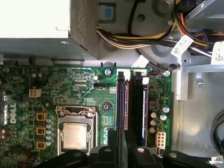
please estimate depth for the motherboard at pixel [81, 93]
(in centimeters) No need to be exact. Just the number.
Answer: 24
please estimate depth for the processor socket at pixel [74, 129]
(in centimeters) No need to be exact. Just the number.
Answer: 23
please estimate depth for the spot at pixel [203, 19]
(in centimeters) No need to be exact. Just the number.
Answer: 18
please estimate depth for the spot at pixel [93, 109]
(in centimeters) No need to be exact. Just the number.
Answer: 23
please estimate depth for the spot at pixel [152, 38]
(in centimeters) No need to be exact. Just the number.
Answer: 23
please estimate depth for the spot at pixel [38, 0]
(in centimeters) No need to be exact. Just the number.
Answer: 9
